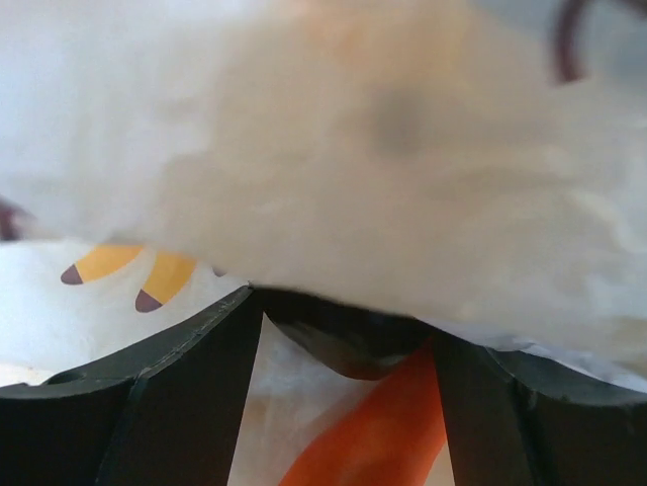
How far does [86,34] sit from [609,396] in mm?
182

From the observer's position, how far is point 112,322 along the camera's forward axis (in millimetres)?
151

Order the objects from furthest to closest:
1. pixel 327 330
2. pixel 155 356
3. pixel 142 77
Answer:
1. pixel 142 77
2. pixel 327 330
3. pixel 155 356

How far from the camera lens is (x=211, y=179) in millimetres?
153

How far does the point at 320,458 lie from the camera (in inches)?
5.80

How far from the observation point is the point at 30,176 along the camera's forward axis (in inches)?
5.91

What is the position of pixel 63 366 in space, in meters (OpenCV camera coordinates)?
(-0.084, 0.040, 0.147)

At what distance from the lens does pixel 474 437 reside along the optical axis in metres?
0.089

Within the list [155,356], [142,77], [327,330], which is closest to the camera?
[155,356]

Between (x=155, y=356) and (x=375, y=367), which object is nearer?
(x=155, y=356)

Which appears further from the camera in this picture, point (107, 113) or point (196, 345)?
point (107, 113)

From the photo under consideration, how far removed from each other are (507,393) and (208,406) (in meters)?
0.068

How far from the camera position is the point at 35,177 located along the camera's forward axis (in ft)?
0.494

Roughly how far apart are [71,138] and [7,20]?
42 millimetres

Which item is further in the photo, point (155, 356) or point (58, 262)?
point (58, 262)

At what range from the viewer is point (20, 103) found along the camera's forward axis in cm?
15.1

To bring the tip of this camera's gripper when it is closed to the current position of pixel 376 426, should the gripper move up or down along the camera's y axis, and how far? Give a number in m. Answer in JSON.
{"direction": "down", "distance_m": 0.044}

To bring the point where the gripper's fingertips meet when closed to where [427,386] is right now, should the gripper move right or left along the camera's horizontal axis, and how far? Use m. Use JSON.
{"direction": "right", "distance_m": 0.029}

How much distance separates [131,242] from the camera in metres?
0.154

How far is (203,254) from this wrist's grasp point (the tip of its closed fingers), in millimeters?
51

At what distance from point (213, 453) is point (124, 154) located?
0.338 ft

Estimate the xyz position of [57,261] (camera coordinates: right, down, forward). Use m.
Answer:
(-0.087, 0.006, 0.150)

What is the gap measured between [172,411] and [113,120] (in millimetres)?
112

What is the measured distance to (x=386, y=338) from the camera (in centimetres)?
13.3

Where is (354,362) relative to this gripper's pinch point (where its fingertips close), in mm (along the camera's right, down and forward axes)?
(3, 19, -12)

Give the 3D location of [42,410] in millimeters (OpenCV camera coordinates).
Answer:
(-32, 19, 52)
